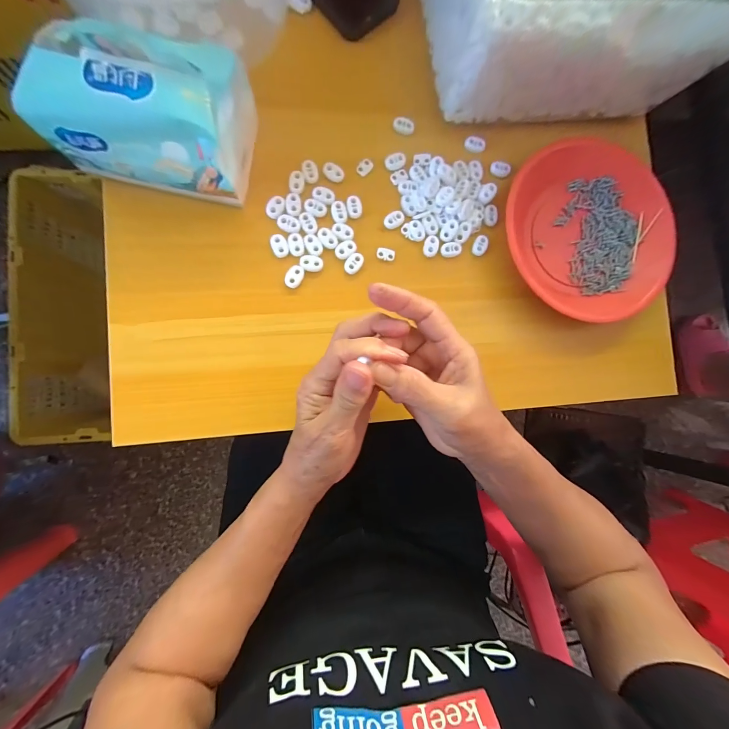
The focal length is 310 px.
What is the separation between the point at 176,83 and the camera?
0.223 m

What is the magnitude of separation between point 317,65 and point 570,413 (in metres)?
0.614

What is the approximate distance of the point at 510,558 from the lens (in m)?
0.393

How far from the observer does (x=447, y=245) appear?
33.1 centimetres

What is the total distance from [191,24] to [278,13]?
8.6 centimetres

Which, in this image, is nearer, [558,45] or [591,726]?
[591,726]

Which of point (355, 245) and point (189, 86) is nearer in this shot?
point (189, 86)

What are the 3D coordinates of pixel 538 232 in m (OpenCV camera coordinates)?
(0.193, -0.147, 0.349)

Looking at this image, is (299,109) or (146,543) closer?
(299,109)

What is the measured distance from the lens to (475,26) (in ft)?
0.783

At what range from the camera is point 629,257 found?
35.9 cm

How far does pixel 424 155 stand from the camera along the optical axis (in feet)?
1.090

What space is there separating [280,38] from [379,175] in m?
0.171

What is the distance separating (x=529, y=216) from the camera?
0.346 m

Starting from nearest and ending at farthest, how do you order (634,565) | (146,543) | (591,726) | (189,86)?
(591,726), (189,86), (634,565), (146,543)

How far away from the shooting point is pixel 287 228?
1.014ft

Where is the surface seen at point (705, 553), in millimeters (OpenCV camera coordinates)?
(970, 538, 891)

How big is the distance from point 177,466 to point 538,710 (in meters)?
0.816

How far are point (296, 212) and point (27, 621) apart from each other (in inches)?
43.12

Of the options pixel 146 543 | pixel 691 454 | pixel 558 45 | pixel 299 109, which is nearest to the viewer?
pixel 558 45

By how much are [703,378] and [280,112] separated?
1.307 metres

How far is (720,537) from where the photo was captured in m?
0.854

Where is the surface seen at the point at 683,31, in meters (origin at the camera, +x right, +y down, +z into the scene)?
(0.266, -0.278, 0.261)
